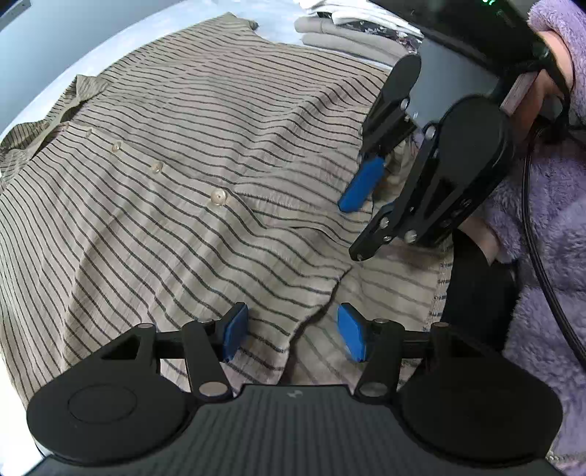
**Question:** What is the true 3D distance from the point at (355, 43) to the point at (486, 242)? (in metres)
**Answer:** 0.336 m

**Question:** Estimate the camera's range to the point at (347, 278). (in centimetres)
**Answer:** 17.1 cm

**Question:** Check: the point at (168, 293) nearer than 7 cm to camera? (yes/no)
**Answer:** No

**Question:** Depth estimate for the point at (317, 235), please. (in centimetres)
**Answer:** 18.1 cm

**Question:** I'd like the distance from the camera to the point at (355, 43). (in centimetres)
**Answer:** 31.1 cm

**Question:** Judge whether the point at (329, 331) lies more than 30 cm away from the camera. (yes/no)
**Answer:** No

